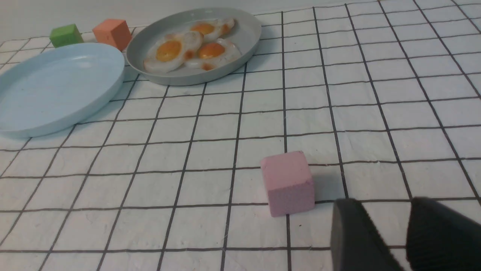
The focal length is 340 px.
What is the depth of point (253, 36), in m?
0.475
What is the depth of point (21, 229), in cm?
30.2
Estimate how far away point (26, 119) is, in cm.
41.7
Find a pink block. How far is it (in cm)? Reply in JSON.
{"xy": [287, 182], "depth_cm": 24.7}
